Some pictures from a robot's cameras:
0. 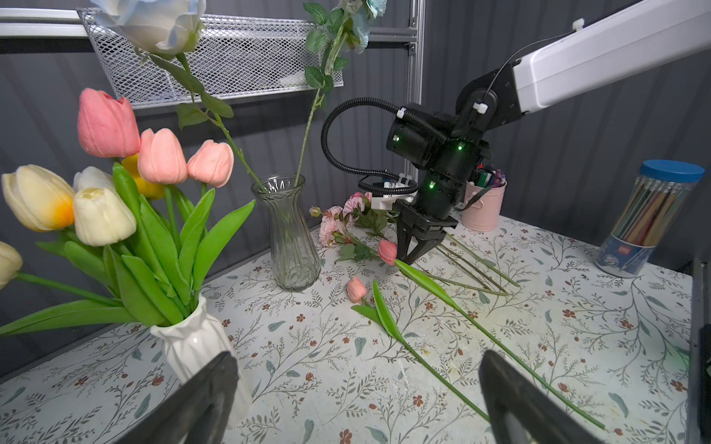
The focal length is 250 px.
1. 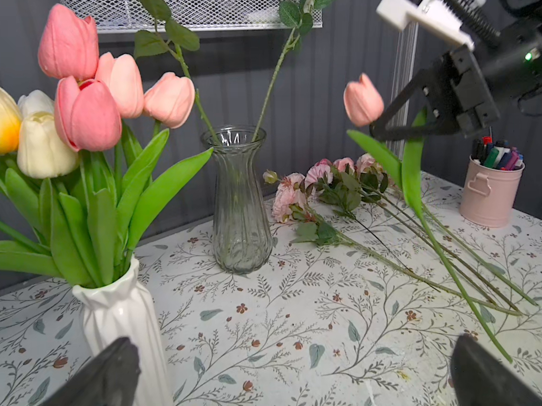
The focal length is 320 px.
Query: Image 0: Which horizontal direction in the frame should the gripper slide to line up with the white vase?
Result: Left.
